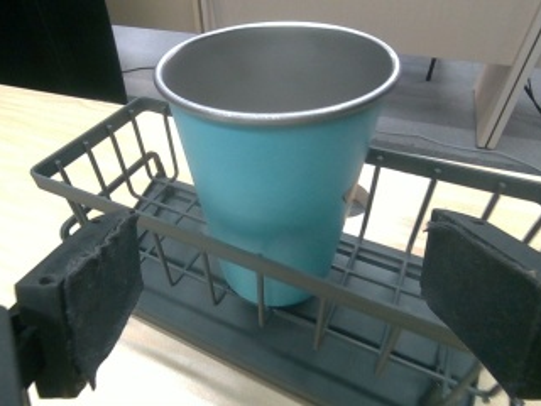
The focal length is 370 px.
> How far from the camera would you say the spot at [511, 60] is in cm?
Approx. 134.2 cm
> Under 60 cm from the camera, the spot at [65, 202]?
Yep
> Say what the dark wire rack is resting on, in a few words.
A light wooden table
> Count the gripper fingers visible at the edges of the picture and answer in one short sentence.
There are two gripper fingers.
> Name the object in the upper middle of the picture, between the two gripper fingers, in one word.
Cup
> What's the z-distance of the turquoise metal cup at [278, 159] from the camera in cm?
Approx. 11.3 cm
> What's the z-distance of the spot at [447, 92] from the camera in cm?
Approx. 194.0 cm
